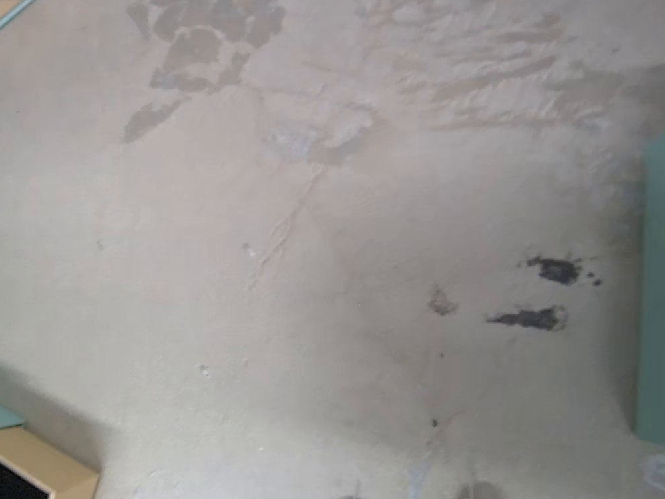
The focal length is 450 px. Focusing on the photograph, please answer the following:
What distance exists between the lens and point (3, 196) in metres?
0.22

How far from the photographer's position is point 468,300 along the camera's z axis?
0.597ft

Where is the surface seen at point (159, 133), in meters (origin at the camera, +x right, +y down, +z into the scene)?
(-0.087, -0.054, 0.215)

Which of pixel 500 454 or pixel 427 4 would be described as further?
pixel 427 4

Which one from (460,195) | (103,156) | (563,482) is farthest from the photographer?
(103,156)

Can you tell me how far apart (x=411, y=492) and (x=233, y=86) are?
17.8 cm

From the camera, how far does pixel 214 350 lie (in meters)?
0.19

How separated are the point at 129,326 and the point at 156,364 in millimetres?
23

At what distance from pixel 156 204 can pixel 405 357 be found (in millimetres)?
129

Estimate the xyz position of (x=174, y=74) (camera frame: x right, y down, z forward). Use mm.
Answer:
(-81, -82, 221)

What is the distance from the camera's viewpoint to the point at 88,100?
0.738 ft

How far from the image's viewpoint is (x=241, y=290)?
0.19 m

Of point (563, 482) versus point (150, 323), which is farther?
point (150, 323)

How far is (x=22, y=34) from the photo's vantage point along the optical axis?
0.24 m

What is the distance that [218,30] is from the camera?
222 mm

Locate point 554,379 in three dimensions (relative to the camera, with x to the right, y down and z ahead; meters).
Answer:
(0.072, 0.042, 0.173)

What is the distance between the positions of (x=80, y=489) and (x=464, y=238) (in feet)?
0.61

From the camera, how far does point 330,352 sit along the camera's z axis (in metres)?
0.18

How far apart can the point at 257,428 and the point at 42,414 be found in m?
0.11

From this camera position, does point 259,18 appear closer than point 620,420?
No

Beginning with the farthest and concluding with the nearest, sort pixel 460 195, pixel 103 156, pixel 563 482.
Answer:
pixel 103 156 → pixel 460 195 → pixel 563 482

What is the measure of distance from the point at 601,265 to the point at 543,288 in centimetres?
1.8

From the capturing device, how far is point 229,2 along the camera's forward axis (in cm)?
22.4
